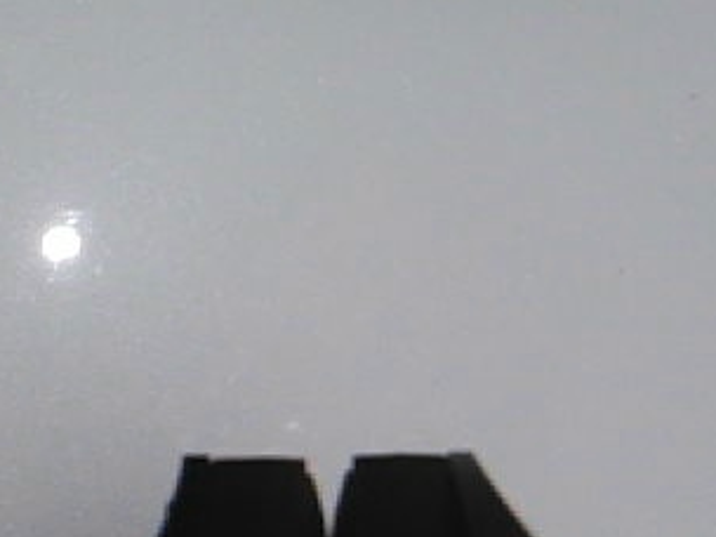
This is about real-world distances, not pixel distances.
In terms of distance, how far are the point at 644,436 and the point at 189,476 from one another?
276 mm

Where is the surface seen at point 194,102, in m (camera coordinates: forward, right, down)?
(0.422, -0.060, -0.061)

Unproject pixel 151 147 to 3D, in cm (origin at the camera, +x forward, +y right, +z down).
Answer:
(41.0, -7.4, -4.3)

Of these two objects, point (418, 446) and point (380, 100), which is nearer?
point (418, 446)

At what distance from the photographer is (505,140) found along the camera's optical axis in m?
0.42

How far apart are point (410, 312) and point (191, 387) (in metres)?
0.08

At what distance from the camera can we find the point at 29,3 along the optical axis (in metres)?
0.44

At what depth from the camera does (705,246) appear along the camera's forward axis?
1.320 feet

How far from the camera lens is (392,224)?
40.0 cm

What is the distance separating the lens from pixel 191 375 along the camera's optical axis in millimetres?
366

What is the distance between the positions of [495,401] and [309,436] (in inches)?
2.36

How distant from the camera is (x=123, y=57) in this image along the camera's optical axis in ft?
1.41

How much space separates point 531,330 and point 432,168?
0.07 metres

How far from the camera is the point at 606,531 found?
350 mm

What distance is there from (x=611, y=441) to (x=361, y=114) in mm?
147

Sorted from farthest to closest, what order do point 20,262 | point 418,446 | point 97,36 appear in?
point 97,36
point 20,262
point 418,446

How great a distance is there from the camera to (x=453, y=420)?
0.36 m

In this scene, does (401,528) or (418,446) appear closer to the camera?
(401,528)

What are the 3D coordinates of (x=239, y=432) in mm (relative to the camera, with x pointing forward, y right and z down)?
(358, -37, 50)

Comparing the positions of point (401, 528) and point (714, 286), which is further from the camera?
point (714, 286)

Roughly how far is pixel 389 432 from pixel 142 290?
9.4 cm

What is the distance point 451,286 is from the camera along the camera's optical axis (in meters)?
0.39

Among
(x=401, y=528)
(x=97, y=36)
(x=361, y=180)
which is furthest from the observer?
(x=97, y=36)
